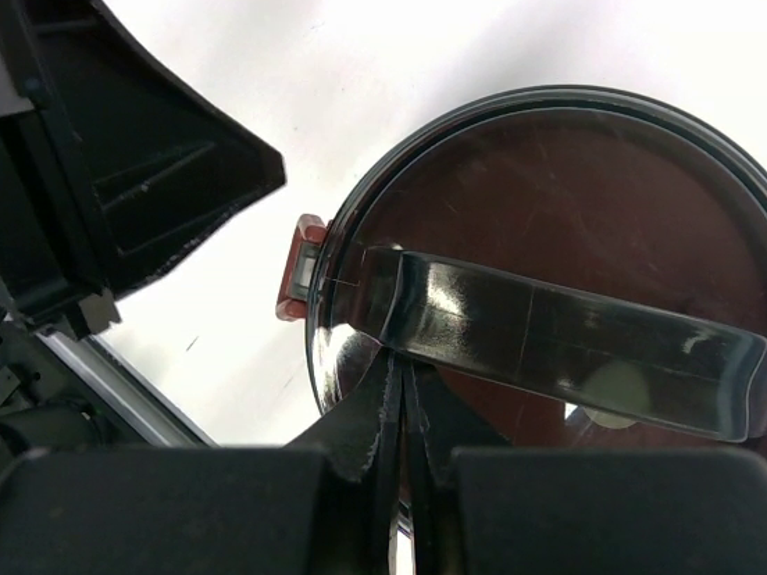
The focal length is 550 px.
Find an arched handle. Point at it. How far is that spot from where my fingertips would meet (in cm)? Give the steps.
Where the fingertips would meet: pixel (402, 356), depth ≈ 14.9 cm
Arched handle: pixel (673, 370), depth ≈ 10.7 cm
Ahead = object depth − fingertip depth = 10.7 − 14.9 = -4.2 cm
Right of the fingertips ≈ 5.4 cm
Down from the fingertips ≈ -0.3 cm
Straight-line distance = √(ahead² + right² + down²) = √((-4.2)² + 5.4² + (-0.3)²) = 6.8 cm
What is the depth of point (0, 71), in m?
0.10
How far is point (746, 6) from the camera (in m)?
0.31
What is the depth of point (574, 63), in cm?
32.5
